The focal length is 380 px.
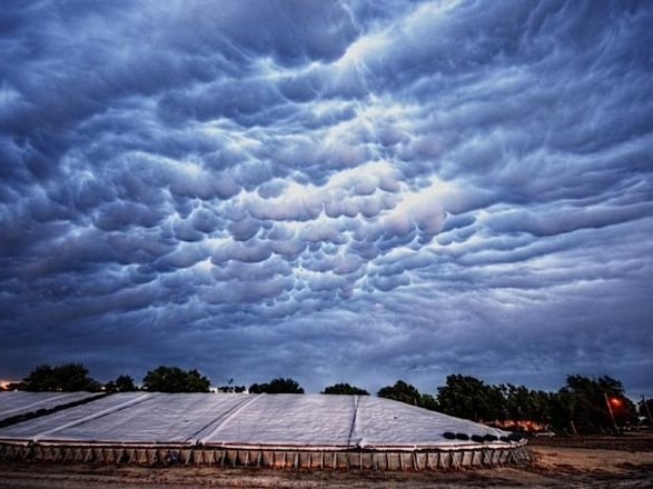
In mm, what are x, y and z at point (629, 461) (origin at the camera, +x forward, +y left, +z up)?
(28729, -22026, -16103)

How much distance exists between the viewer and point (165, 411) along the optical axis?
3245 cm

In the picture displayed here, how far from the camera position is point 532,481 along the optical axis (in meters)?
21.7

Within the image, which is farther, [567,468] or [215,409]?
[215,409]

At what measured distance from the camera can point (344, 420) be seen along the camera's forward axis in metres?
29.2

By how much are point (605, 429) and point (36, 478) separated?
90266 millimetres

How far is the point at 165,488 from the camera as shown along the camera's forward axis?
63.4 ft

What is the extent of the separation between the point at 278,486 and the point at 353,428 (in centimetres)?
867

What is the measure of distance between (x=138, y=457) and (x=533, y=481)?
24667 mm

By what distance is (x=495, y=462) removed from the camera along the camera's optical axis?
83.9ft

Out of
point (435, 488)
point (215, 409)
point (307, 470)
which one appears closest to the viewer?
point (435, 488)

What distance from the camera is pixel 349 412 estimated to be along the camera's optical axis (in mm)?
31653

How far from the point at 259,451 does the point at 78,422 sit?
16.2 metres

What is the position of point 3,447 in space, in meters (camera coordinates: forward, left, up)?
(26.45, 23.41, -14.90)

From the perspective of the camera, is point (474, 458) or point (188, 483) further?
point (474, 458)

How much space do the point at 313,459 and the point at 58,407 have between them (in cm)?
2618

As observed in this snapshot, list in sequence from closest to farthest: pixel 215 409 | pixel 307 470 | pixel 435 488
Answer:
pixel 435 488
pixel 307 470
pixel 215 409

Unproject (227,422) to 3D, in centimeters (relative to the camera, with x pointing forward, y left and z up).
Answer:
(2908, 774, -1405)

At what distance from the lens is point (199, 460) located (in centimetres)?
2502

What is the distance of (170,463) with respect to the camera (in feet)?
81.6

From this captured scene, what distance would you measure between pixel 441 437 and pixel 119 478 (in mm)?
20042

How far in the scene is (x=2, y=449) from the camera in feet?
86.6

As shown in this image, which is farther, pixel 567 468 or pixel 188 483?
pixel 567 468
